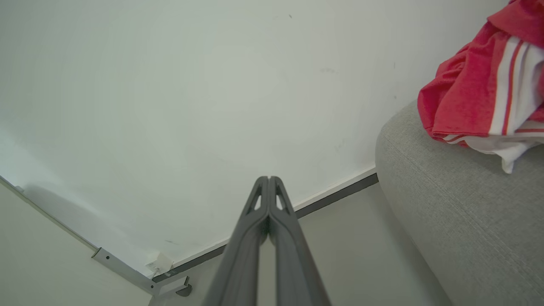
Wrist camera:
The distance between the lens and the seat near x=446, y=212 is 22.9 centimeters.
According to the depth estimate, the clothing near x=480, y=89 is 19.1 centimeters from the camera.
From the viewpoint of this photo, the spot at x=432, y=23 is 48.6 centimeters away.
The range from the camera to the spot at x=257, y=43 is 52.7 centimeters.
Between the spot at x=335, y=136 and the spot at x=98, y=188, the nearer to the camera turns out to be the spot at x=335, y=136.
